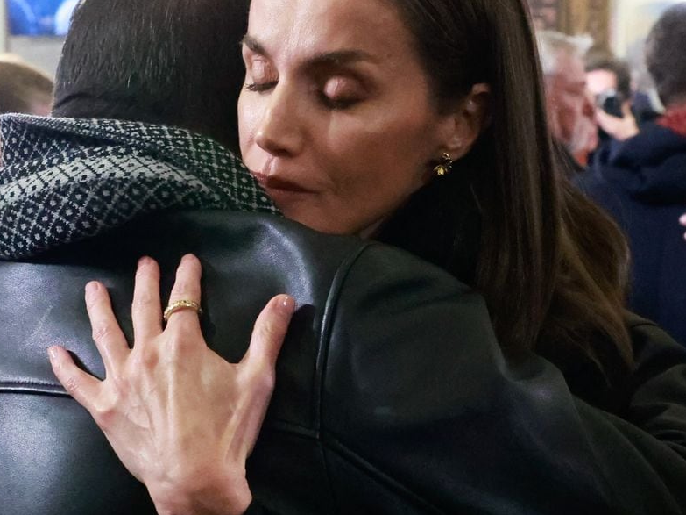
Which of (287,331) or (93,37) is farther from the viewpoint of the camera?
(93,37)

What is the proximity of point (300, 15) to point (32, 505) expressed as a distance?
526 mm

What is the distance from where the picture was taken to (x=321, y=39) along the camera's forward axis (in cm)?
131

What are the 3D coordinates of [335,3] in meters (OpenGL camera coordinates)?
(-0.01, 0.24, -1.31)

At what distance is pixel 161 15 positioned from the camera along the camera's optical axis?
4.31 feet

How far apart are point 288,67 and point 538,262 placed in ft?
1.03

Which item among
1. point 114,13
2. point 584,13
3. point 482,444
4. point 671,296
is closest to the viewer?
point 482,444

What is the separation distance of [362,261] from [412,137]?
34cm

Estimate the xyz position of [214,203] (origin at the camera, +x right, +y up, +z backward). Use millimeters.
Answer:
(-109, 45, -1156)

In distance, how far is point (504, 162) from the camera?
4.60ft

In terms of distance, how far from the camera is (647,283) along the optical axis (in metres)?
3.21

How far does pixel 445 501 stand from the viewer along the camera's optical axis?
102cm

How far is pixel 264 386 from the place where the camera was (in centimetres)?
103

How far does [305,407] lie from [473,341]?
14 centimetres

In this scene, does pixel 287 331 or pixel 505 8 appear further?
pixel 505 8

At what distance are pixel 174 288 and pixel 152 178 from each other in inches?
3.7

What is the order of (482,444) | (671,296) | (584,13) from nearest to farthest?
1. (482,444)
2. (671,296)
3. (584,13)

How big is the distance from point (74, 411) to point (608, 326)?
535 mm

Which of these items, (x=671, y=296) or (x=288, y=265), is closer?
(x=288, y=265)

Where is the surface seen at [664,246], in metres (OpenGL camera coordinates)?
(0.74, 0.03, -3.17)

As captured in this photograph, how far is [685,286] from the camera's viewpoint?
10.3ft

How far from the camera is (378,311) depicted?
1.04 meters

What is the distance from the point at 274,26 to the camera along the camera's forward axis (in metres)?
1.31
